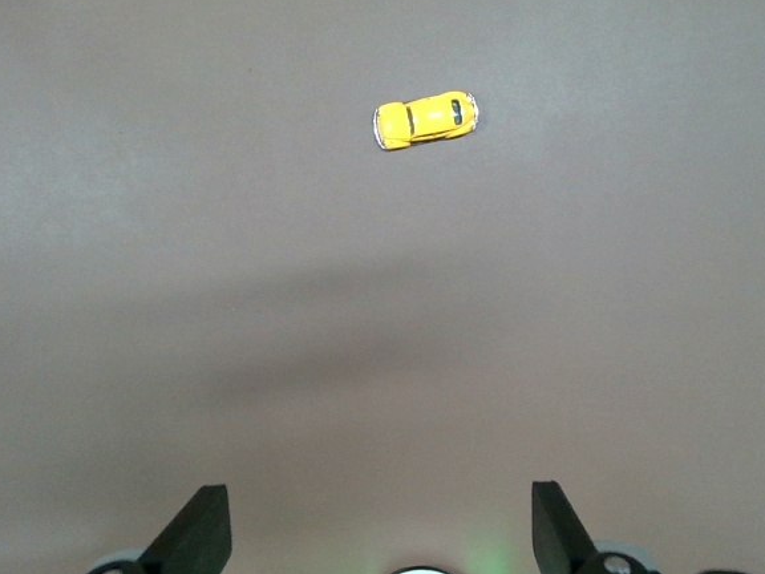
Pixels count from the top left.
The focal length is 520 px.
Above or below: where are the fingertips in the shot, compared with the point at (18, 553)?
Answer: Above
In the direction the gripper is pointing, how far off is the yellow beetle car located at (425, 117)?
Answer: Approximately 15.2 inches
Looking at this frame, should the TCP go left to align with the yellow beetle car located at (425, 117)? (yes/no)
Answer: No
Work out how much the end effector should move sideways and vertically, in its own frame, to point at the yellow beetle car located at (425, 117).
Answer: 0.9 inches right and 8.1 inches up
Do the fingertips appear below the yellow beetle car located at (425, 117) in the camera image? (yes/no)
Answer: Yes
